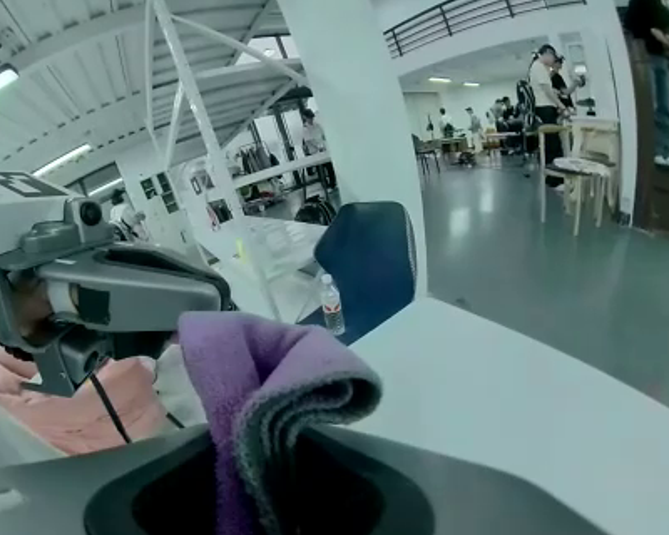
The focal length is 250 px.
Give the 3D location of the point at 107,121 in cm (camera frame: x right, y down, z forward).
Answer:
(-324.8, -244.7, 263.8)

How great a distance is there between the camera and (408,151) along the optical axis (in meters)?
0.962

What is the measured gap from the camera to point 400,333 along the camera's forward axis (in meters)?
0.523

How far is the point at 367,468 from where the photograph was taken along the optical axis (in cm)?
6.5

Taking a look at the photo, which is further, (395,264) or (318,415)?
(395,264)

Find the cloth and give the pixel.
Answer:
(250, 395)

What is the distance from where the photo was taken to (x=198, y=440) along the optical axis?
6.7 centimetres

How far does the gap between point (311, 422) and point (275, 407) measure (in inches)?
0.81

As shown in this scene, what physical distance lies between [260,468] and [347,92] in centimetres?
100.1

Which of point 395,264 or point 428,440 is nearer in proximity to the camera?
point 428,440

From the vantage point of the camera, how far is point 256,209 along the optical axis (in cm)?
493.9

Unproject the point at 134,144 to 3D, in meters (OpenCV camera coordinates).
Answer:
(-3.460, -2.432, 3.505)

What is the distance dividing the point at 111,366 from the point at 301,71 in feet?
4.664

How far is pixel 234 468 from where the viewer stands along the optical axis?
7.0 cm

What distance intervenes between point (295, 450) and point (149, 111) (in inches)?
93.56

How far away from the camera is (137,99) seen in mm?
2628

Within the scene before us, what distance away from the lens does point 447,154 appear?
469.2 cm
